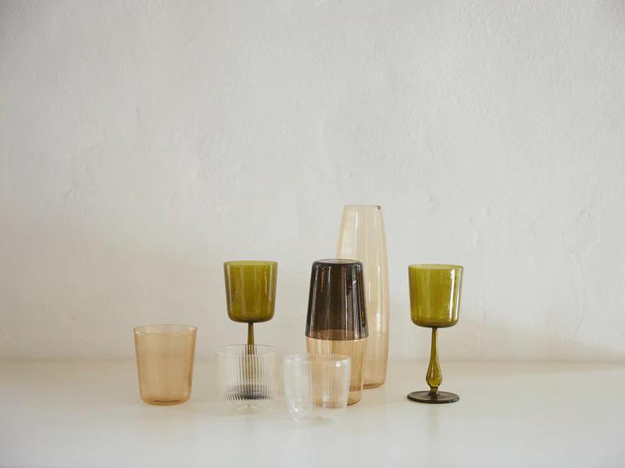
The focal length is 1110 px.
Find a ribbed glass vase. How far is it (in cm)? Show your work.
Location: (376, 280)
Endpoints: (360, 205), (380, 384)
Size in the image = sqrt((380 - 360)**2 + (384 - 205)**2) = 180 px
Actual size ~ 23.3 cm
Depth = focal length * actual size / size in the image = 1110 * 23.3 / 180 = 143.7 cm
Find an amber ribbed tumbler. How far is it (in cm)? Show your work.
Location: (165, 362)
Endpoints: (164, 404), (166, 324)
Size in the image = sqrt((166 - 164)**2 + (404 - 324)**2) = 80 px
Actual size ~ 9.5 cm
Depth = focal length * actual size / size in the image = 1110 * 9.5 / 80 = 131.8 cm
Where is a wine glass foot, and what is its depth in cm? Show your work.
Location: (433, 397)
Endpoints: (408, 396), (459, 398)
Size in the image = sqrt((459 - 408)**2 + (398 - 396)**2) = 51 px
Actual size ~ 6.3 cm
Depth = focal length * actual size / size in the image = 1110 * 6.3 / 51 = 137.1 cm
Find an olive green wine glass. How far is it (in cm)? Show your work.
Location: (434, 316)
Endpoints: (433, 402), (436, 264)
Size in the image = sqrt((436 - 433)**2 + (402 - 264)**2) = 138 px
Actual size ~ 16.6 cm
Depth = focal length * actual size / size in the image = 1110 * 16.6 / 138 = 133.5 cm
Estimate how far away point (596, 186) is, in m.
1.584
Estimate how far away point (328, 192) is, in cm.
158.8
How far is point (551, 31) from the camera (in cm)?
157.6
